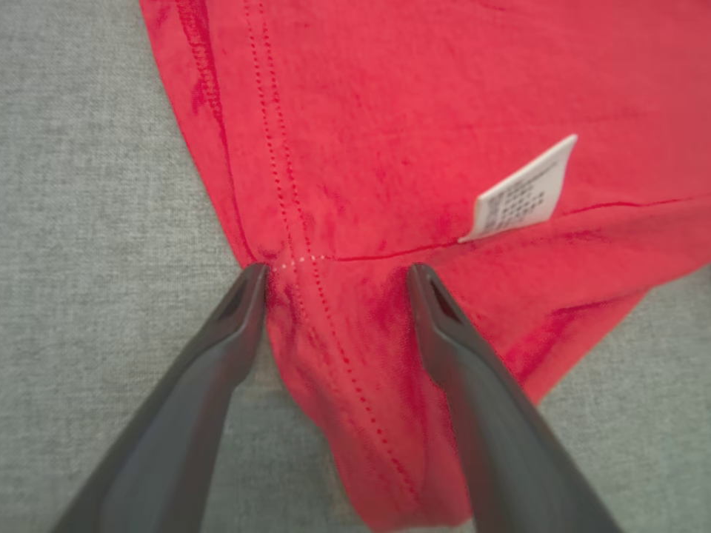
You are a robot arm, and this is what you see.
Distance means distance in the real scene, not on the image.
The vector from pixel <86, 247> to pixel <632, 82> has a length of 192 mm.
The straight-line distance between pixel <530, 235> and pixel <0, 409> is 154 mm.
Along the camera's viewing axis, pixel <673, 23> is 142 mm out.
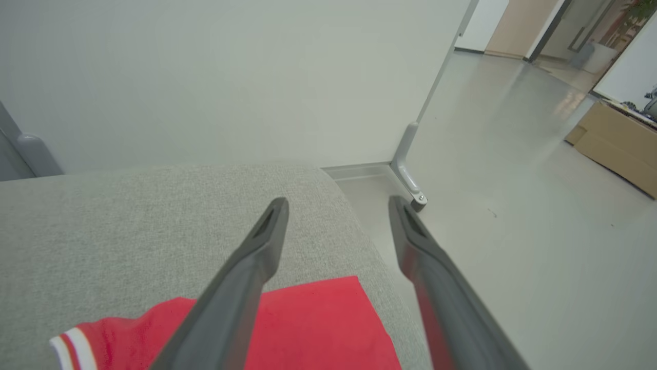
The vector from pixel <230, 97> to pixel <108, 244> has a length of 419 mm.
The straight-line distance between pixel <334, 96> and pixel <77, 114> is 533 mm.
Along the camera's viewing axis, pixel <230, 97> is 561 mm out.
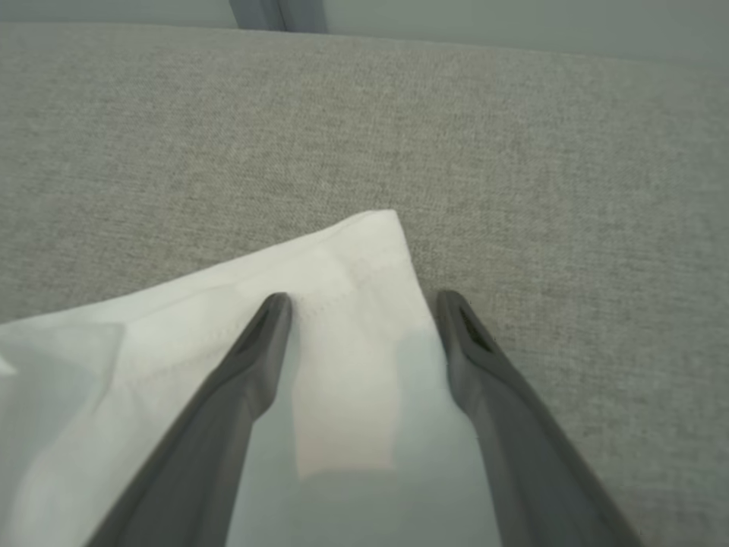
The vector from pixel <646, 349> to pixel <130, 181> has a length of 175 mm.
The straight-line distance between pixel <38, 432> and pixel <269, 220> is 91 mm.
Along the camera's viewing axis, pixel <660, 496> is 98 mm out.
